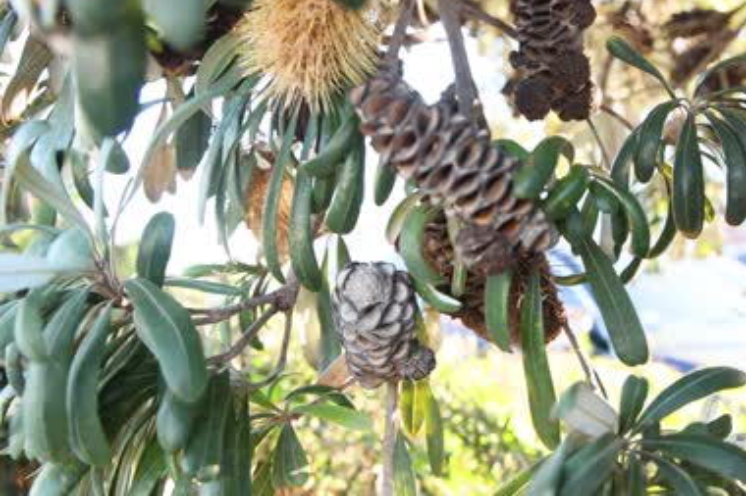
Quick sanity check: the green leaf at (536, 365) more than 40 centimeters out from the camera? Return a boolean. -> True
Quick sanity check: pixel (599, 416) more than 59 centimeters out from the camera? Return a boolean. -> True
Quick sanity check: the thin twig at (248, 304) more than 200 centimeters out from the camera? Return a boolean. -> False
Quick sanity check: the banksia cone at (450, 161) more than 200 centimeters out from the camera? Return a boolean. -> False
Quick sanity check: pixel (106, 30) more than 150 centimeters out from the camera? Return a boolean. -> False
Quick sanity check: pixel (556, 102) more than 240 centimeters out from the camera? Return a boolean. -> False
